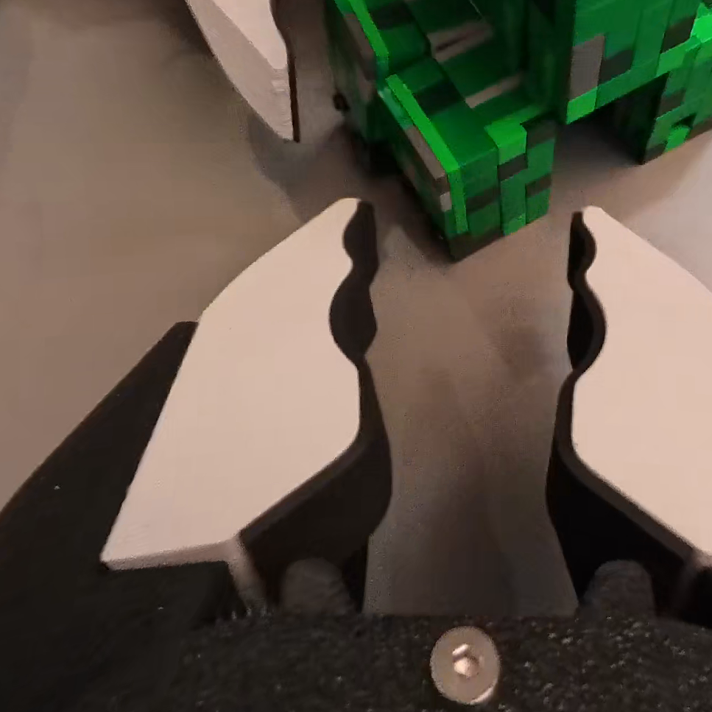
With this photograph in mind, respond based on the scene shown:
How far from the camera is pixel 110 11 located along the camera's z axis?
24.0 cm

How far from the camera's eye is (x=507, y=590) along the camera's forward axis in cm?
14.9

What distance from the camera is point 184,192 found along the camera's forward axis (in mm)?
206

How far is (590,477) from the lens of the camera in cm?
6.8

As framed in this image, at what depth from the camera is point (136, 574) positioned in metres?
0.07

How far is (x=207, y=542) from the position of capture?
71mm

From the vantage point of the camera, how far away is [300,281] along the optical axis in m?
0.10

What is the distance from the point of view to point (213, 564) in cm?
6.9
